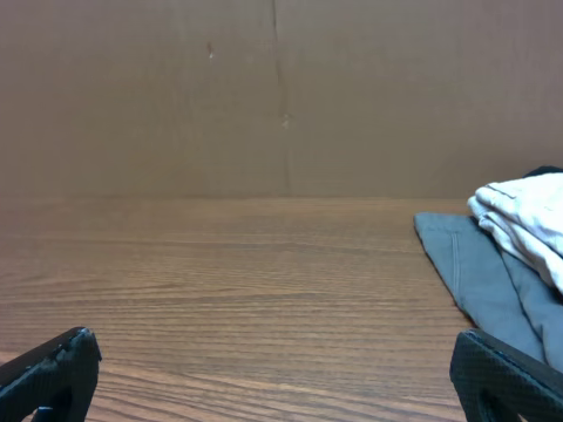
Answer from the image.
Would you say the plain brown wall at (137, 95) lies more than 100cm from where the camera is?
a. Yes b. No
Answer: b
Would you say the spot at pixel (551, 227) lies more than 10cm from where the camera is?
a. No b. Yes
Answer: b
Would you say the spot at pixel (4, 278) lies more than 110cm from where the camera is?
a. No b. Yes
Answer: a
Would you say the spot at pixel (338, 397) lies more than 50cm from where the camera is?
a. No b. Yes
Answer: a
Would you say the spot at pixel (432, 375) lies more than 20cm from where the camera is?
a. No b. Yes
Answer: b
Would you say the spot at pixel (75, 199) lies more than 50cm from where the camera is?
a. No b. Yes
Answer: b
